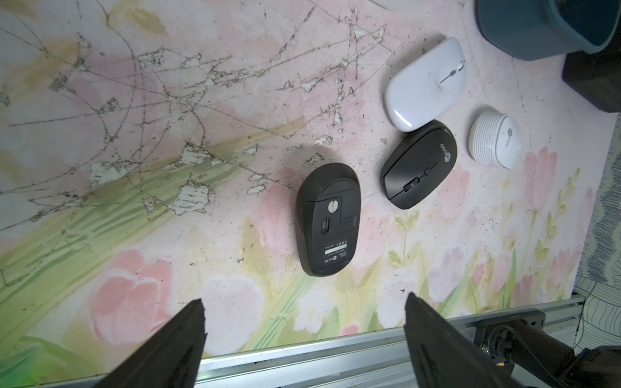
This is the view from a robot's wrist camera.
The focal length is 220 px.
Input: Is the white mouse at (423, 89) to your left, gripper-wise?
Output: no
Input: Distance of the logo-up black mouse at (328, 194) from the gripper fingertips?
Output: around 8.8 centimetres
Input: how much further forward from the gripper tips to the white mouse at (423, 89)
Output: around 16.1 centimetres
